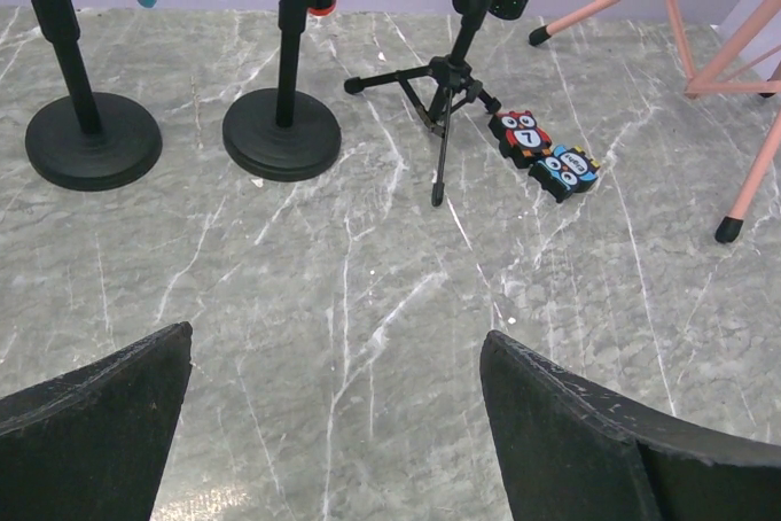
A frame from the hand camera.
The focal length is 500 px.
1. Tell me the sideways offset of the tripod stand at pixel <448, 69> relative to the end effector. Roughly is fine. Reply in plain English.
The left/right displacement of the tripod stand at pixel <448, 69> relative to the tool tip is 9 cm right.
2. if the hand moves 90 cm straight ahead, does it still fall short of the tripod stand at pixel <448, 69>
no
